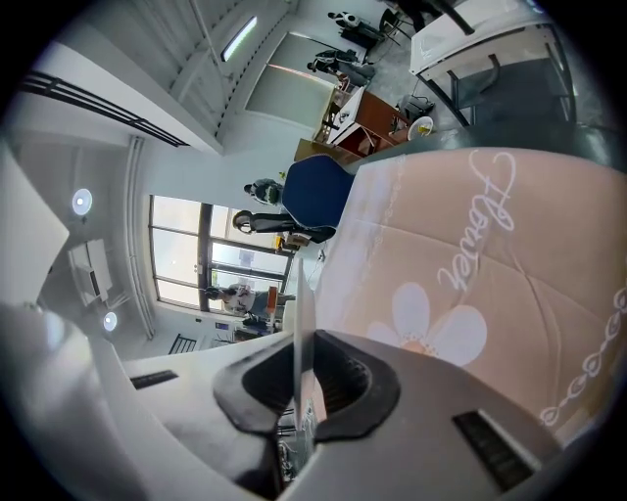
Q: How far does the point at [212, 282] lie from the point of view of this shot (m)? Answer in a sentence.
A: Its depth is about 3.81 m.
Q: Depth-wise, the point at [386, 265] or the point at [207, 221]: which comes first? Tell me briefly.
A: The point at [386, 265], by the look of it.
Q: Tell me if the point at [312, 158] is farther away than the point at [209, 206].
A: No
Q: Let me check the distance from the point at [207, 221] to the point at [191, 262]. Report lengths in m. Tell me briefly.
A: About 1.30 m, straight-line.
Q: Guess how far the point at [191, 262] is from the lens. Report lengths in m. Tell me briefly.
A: Somewhere near 3.48 m.
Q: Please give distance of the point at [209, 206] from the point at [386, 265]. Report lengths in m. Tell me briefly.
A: ~4.21 m
